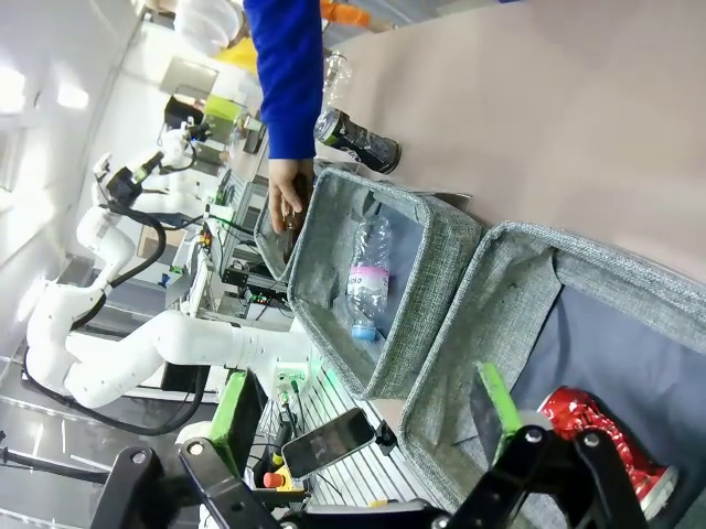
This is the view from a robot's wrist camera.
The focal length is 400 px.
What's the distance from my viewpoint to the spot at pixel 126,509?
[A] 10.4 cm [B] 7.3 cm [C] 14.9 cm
B
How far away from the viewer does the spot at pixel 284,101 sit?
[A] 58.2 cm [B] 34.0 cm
A
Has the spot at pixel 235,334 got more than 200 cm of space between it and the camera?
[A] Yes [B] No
B
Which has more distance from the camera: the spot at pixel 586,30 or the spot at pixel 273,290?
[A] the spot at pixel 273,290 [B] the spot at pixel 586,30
A
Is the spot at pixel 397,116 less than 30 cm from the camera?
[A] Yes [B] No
B
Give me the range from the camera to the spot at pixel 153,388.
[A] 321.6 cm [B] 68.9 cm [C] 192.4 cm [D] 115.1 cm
A
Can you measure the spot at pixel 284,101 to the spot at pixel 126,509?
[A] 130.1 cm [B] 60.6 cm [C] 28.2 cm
B
